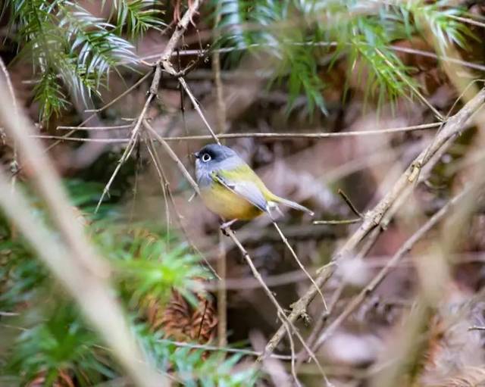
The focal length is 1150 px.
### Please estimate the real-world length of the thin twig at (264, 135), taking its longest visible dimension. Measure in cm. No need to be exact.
29 cm

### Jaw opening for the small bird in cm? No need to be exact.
5 cm

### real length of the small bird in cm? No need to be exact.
12 cm

